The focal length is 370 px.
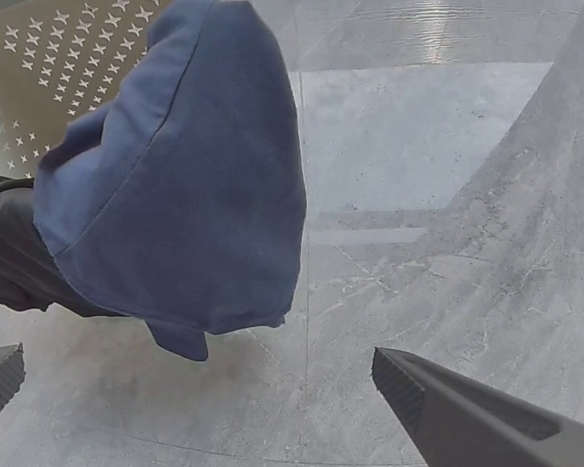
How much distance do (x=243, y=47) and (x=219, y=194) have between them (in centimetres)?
8.2

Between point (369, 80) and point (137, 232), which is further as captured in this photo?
point (369, 80)

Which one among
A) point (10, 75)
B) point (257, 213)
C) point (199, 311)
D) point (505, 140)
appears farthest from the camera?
point (505, 140)

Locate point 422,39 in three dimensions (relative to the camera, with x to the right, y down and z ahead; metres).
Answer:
(0.256, -0.341, 0.636)

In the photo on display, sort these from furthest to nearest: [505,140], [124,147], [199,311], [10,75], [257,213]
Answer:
[505,140] → [10,75] → [199,311] → [257,213] → [124,147]

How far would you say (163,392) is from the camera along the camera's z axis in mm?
490

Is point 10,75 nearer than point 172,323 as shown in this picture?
No

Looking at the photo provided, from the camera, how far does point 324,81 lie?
0.622 metres

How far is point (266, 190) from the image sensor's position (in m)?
0.233

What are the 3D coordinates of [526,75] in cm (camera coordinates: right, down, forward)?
(43.0, -25.3, 60.0)

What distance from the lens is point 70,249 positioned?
0.181m

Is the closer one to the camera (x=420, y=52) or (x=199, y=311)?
(x=199, y=311)

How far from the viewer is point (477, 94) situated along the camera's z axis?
0.595 meters

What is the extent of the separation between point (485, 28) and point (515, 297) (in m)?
0.485

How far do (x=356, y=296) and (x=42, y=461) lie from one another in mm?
528

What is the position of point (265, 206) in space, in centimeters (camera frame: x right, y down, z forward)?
(-1.7, -1.7, 24.3)

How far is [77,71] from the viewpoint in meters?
0.408

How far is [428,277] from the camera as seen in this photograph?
519 mm

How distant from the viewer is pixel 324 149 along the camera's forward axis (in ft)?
1.912

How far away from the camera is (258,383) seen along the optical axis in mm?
490

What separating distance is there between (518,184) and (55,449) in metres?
0.794

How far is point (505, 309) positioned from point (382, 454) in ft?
0.792

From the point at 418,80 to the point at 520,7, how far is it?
0.323 m
